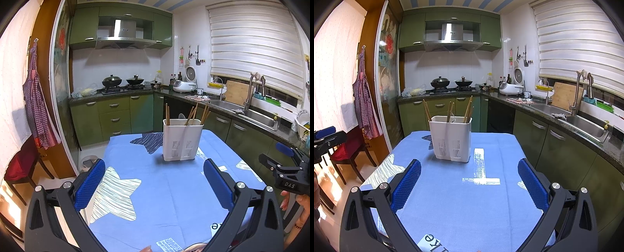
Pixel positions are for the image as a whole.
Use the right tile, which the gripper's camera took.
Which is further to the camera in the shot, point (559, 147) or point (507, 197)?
point (559, 147)

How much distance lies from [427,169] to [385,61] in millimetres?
1458

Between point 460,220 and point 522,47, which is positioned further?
point 522,47

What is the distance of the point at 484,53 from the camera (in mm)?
2092

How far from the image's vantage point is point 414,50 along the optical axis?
1.652 metres

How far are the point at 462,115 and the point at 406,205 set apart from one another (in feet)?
5.572

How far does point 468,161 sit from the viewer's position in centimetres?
44.4

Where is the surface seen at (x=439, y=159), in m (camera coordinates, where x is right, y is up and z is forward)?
(-0.111, -0.124, 0.453)

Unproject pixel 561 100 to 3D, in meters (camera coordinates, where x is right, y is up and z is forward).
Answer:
(0.982, 0.291, 0.954)

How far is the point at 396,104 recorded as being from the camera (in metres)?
1.547

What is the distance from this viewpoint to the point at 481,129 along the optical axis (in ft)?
6.562

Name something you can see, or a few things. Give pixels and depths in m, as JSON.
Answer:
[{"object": "blue star-print tablecloth", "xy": [453, 203], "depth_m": 0.271}]

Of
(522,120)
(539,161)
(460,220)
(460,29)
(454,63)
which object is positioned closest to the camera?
(460,220)

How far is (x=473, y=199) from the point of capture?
0.286 meters

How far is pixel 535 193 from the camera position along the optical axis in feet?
0.227

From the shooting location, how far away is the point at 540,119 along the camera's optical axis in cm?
74.5

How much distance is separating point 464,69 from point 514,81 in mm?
1013

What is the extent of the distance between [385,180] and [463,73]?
7.293ft
